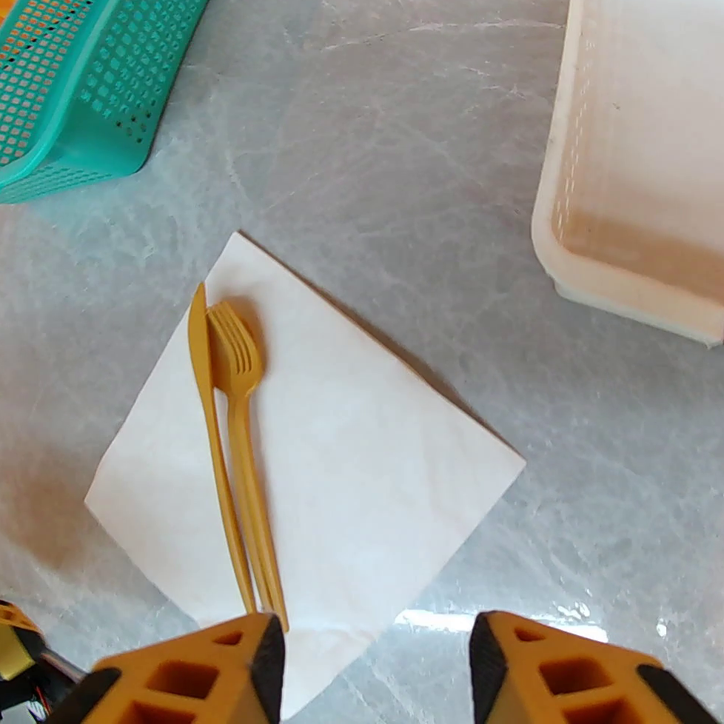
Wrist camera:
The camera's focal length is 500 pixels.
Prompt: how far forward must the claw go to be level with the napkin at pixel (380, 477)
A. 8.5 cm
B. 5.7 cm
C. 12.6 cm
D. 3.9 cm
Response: C

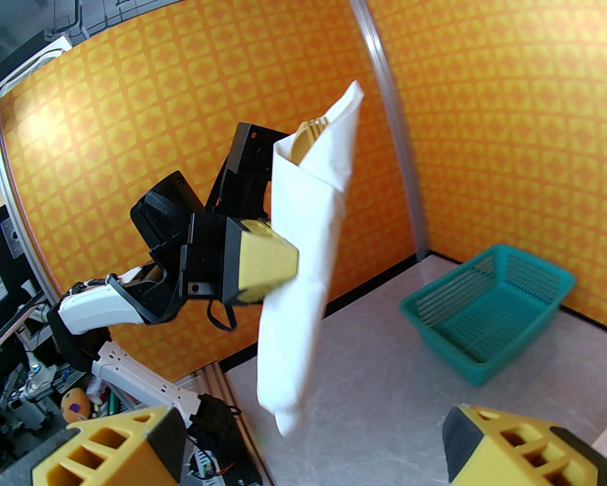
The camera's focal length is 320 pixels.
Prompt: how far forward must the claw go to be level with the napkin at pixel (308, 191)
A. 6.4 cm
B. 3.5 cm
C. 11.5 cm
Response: C

